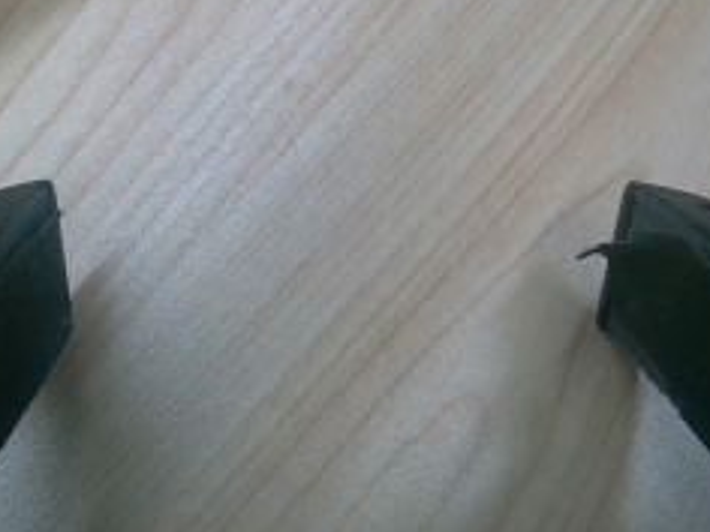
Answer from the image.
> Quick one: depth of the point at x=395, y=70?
around 11.9 cm
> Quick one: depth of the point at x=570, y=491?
around 9.6 cm
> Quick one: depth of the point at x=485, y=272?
around 10.7 cm
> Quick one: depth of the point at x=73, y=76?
around 11.2 cm
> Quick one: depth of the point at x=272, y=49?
around 11.8 cm
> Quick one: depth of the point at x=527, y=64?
around 12.3 cm
